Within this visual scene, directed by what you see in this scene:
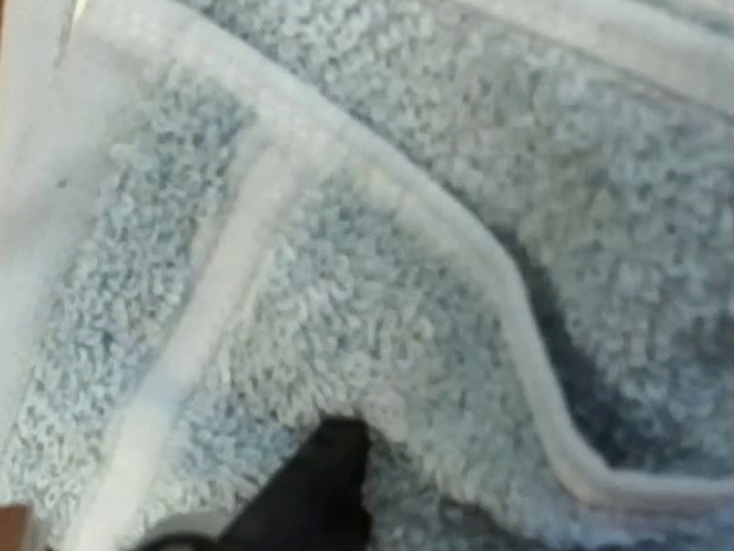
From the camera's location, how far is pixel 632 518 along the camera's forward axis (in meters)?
0.127

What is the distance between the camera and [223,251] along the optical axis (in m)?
0.147

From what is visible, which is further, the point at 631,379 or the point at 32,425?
the point at 32,425

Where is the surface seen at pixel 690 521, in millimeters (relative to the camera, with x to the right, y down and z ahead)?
(45, 34, 125)

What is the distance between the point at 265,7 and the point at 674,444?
0.281 feet

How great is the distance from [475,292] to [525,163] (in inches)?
0.76

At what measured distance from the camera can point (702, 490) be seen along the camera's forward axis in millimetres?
121

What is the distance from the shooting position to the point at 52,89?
155mm

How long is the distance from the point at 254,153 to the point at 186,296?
26mm

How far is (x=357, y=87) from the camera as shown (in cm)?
13.7

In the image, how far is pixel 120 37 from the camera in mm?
148

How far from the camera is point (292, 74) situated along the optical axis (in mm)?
139

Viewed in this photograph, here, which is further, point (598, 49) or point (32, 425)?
point (32, 425)

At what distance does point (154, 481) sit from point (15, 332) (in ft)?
0.121

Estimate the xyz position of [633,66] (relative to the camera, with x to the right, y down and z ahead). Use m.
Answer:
(0.034, -0.027, 0.120)

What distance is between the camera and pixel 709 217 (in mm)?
117

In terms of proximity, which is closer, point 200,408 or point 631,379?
point 631,379

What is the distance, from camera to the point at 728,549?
126 millimetres

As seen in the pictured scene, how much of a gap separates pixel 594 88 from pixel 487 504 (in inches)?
2.37

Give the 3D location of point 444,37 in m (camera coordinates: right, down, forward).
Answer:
(0.011, -0.033, 0.130)

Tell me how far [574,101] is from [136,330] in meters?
0.079
